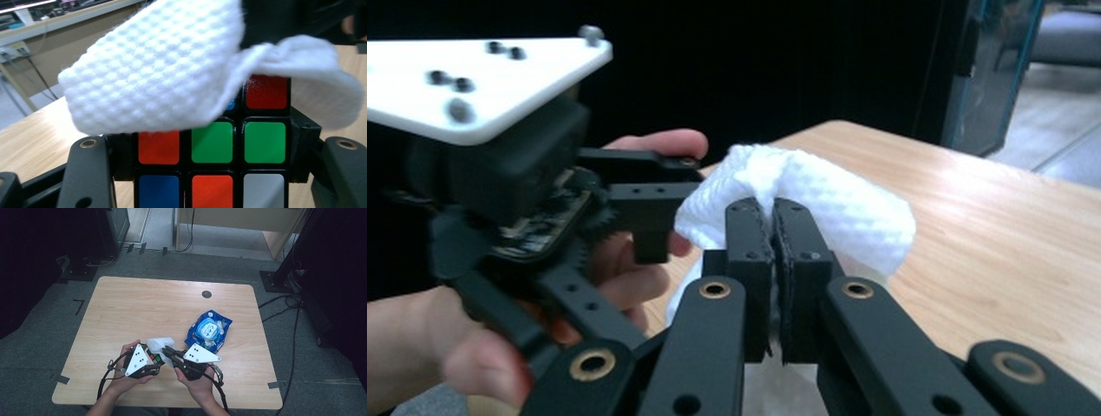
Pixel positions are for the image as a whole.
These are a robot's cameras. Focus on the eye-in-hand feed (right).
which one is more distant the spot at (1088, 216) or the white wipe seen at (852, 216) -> the spot at (1088, 216)
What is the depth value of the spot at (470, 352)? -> 11.5cm
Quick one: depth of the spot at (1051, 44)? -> 254.5cm
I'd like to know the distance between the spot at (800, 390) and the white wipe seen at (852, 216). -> 4.6cm
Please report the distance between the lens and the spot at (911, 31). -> 118.9cm
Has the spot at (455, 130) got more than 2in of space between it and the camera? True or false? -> true
